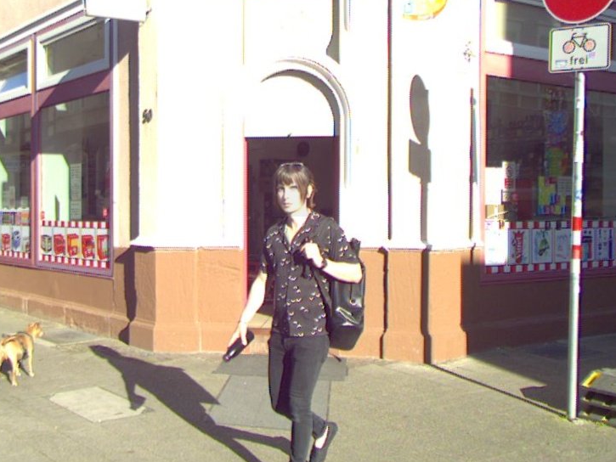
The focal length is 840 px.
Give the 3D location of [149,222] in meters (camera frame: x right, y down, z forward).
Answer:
(-1.61, -0.07, 8.42)

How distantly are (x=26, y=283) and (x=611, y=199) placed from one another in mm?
7608

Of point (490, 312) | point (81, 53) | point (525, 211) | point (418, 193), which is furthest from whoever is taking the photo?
point (81, 53)

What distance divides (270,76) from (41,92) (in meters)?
3.74

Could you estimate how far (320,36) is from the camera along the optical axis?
330 inches

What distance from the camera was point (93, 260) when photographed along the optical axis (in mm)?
9571

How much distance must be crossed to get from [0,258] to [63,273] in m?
2.17

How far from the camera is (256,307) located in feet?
15.9

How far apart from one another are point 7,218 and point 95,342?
12.3 feet

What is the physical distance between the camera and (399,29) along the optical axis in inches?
318

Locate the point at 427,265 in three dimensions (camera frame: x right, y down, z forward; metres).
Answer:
(1.08, 0.30, 8.14)

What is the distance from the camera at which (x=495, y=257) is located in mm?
8946

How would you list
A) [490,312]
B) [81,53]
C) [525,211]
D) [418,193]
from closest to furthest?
1. [418,193]
2. [490,312]
3. [525,211]
4. [81,53]

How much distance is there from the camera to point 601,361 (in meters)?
8.41

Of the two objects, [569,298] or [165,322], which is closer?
[165,322]

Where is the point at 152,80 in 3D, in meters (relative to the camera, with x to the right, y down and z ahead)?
(-1.57, -1.46, 8.33)

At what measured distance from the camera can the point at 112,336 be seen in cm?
904

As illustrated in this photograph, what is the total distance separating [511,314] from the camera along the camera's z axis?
9.01 metres

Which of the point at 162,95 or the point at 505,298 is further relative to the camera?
the point at 505,298

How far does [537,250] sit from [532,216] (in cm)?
34

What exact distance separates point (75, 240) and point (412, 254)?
4.15 m

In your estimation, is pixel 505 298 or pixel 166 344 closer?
pixel 166 344

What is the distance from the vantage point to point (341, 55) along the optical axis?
823cm
